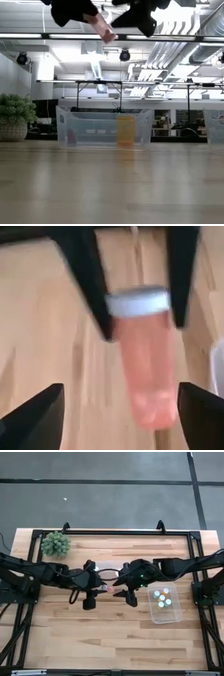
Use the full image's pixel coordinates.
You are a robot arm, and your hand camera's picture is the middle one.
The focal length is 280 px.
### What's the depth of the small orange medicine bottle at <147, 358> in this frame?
11.9cm

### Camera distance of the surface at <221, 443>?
7.5cm

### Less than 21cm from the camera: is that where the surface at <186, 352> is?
nope

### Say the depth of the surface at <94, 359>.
37.1cm

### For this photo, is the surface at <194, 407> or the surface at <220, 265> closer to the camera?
the surface at <194, 407>

